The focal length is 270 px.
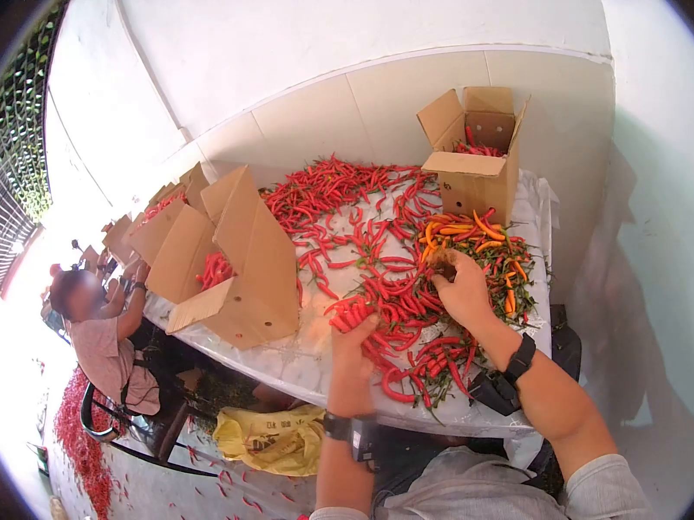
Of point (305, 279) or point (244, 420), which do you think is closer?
point (305, 279)

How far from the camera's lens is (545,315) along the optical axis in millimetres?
344

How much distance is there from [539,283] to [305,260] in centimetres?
51.7

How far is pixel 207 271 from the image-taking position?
46.8cm

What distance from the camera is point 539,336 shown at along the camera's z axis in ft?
1.071

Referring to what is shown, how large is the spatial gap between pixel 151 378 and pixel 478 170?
128.1 centimetres

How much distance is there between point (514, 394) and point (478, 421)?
6.6cm

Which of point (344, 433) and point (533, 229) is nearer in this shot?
point (344, 433)

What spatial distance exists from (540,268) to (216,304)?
21.84 inches

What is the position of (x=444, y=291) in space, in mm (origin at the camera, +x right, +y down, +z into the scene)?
(129, 41, 338)

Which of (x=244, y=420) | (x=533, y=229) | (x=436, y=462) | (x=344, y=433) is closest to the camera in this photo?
(x=344, y=433)

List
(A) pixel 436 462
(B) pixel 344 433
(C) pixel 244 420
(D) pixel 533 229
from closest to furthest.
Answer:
(B) pixel 344 433 < (A) pixel 436 462 < (D) pixel 533 229 < (C) pixel 244 420

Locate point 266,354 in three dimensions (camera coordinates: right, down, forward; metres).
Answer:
(-0.163, 0.188, 0.495)

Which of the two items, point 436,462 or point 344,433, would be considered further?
point 436,462

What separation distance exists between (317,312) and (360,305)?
0.179m

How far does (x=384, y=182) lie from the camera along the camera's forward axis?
781 millimetres

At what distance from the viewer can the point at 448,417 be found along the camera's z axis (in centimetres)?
30.7

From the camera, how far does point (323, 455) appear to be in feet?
1.006

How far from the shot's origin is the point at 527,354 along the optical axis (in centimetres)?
25.2

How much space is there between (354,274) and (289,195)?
461mm

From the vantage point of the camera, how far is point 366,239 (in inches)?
24.79

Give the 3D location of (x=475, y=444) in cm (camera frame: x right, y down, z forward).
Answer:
(24.0, 34.9, 37.0)

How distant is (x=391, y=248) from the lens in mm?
583
